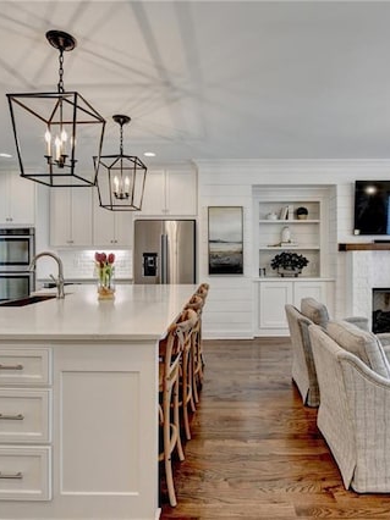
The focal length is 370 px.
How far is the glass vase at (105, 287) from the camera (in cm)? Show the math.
Edge pixels: (105, 274), (105, 300)
Actual size ~ 22.5 cm
Size in the image = 300 - 274 = 26 px
Depth = focal length * actual size / size in the image = 370 * 22.5 / 26 = 320.2 cm
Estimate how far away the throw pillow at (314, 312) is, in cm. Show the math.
Edge pixels: (300, 302), (329, 320)
Actual size ~ 29.6 cm
Size in the image = sqrt((329 - 300)**2 + (320 - 302)**2) = 34 px
Depth = focal length * actual size / size in the image = 370 * 29.6 / 34 = 322.1 cm
